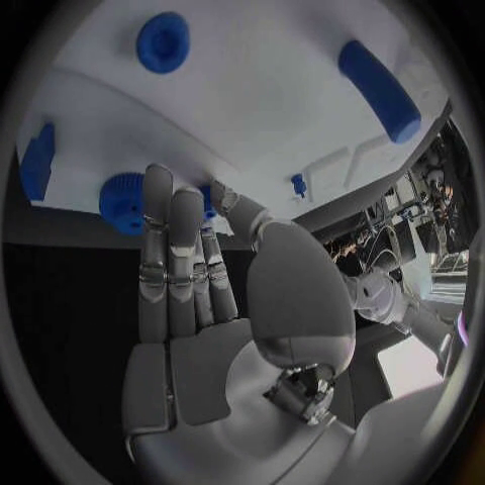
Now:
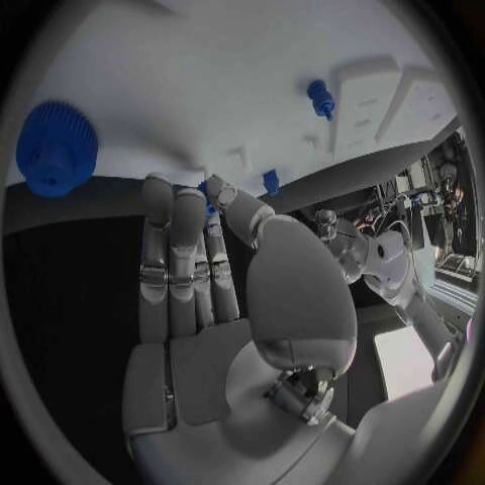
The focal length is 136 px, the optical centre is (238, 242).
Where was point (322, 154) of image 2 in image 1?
[305, 204]
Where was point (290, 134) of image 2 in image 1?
[281, 199]
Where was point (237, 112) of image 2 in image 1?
[250, 194]
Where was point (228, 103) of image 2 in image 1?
[246, 190]
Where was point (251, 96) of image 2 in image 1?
[258, 187]
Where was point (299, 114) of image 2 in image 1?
[286, 189]
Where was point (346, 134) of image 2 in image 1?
[320, 192]
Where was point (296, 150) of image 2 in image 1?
[285, 206]
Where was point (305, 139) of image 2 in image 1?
[291, 200]
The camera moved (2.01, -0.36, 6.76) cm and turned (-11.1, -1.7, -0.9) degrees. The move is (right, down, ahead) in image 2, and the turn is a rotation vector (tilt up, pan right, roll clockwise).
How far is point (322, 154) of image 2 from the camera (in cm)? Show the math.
Match in image 1: (305, 204)
Lens distortion: too large to triangulate
Depth ~ 14.5 cm
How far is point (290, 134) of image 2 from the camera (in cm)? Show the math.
Match in image 1: (281, 199)
Lens distortion: too large to triangulate
Depth ~ 10.7 cm
